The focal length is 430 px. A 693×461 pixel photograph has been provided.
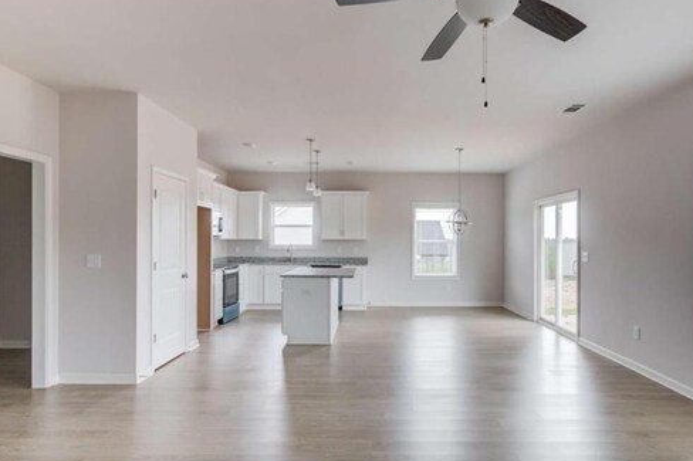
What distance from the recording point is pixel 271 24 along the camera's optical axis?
284 centimetres

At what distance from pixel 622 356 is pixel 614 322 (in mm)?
391

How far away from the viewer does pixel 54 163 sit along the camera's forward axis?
428cm

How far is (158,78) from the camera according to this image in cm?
386

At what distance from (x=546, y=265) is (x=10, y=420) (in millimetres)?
6865

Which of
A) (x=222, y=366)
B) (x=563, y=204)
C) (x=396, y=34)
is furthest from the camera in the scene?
(x=563, y=204)

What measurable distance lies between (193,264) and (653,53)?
5125 millimetres

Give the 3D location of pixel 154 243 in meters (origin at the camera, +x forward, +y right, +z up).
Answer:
(4.57, -1.96, -0.14)

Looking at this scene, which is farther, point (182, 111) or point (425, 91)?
point (182, 111)

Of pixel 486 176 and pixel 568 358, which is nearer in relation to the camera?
pixel 568 358

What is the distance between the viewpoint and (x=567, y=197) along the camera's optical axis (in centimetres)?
597

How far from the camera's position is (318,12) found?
8.77 ft

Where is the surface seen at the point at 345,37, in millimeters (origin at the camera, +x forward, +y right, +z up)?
(2982, 3, 1316)

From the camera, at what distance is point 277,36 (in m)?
2.99

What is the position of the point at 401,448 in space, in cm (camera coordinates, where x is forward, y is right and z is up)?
(279, 36, -143)

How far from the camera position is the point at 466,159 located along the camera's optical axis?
7.32 m

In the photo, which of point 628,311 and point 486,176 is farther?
point 486,176

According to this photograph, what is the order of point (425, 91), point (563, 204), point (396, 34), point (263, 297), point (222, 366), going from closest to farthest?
point (396, 34) → point (425, 91) → point (222, 366) → point (563, 204) → point (263, 297)

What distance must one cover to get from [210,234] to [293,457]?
443cm

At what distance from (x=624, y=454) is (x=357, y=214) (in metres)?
6.48

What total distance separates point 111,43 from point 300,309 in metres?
3.62

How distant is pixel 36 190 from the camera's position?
13.8 ft

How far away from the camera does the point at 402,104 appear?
14.5 ft
